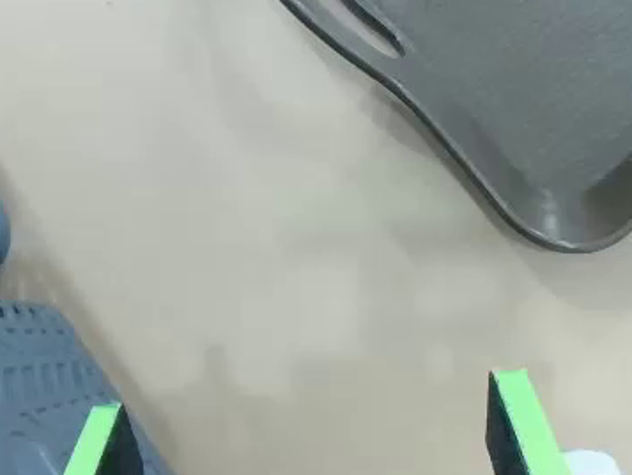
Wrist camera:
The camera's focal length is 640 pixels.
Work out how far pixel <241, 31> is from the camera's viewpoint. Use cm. approximately 26.0 centimeters
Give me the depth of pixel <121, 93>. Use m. approximately 0.266 meters
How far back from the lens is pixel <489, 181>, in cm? approximately 21.6 centimeters
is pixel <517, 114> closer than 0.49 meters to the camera yes
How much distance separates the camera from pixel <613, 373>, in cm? approximately 23.1 centimeters
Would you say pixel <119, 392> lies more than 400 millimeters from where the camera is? no
